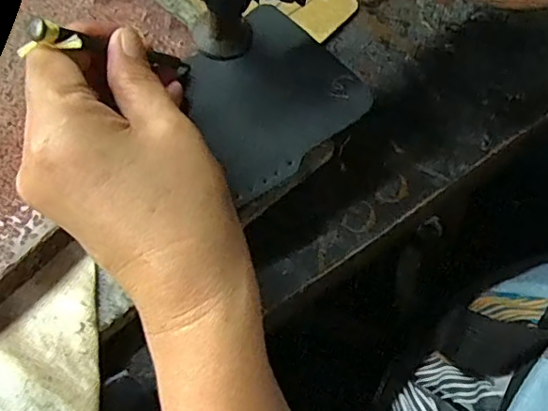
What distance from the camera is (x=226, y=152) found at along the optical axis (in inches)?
10.17

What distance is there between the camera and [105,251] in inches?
7.65

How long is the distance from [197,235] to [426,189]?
0.151 metres

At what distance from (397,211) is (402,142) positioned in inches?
1.68

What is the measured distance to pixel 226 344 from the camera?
7.51 inches

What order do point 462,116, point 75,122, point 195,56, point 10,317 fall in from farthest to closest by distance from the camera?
point 462,116, point 195,56, point 10,317, point 75,122

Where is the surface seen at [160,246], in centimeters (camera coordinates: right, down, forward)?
(-3.9, 1.4, 18.6)

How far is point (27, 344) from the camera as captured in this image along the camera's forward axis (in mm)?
239

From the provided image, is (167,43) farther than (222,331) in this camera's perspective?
Yes

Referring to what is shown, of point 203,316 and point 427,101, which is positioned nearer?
point 203,316

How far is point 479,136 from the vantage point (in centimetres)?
30.2

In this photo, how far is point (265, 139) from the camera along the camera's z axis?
0.261 meters

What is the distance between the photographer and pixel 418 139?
30.3 cm

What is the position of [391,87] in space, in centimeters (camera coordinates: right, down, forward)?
(7.0, -7.0, 31.6)

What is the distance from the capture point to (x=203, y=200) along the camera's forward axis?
0.634 feet

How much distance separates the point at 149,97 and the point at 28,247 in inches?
3.60

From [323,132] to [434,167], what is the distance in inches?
2.92

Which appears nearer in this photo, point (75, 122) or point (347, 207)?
point (75, 122)

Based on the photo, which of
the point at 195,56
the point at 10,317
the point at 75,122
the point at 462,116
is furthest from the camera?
the point at 462,116

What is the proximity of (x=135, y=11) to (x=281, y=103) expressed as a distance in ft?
0.315

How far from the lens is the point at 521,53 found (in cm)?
32.3

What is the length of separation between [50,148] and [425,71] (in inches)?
8.88

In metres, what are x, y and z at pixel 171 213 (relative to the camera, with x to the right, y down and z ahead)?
(-0.036, 0.003, 0.186)
